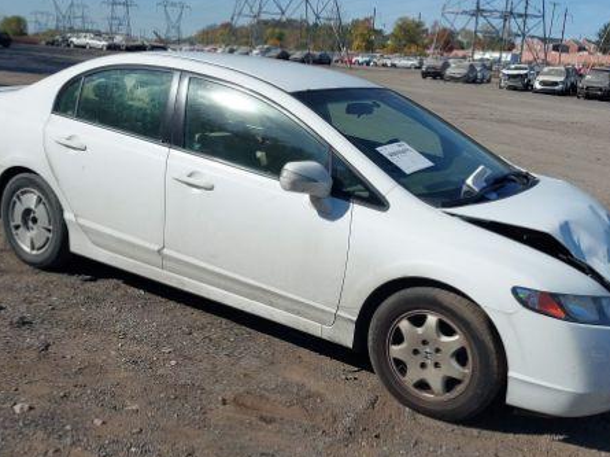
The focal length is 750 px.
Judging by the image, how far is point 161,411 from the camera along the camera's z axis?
359 centimetres

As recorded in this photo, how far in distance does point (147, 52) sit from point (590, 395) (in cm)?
342

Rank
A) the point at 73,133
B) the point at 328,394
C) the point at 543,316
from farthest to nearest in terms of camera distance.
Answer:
the point at 73,133, the point at 328,394, the point at 543,316

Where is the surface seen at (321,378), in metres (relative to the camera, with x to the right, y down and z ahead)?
(0.09, 0.80, 4.01)

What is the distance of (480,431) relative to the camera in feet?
11.8

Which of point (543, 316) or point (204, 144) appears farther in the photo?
point (204, 144)

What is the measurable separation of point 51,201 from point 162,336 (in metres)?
1.29

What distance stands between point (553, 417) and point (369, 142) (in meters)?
1.72

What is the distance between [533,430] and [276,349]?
149 centimetres

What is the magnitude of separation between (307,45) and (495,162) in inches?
2860

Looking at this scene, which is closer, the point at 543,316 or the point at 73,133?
the point at 543,316

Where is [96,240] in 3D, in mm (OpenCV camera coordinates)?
(-1304, 77, 4757)

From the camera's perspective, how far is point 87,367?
3959mm

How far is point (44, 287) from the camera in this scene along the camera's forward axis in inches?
195

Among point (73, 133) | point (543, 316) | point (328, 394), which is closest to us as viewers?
point (543, 316)

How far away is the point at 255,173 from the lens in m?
4.06

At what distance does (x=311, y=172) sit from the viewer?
370 cm

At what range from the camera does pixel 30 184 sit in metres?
5.06

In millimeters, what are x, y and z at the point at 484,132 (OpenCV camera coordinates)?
(4110, -2198, 16890)

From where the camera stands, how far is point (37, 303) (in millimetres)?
4696

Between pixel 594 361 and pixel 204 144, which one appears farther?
pixel 204 144

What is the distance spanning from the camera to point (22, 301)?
15.5 ft

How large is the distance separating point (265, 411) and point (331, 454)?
0.47m
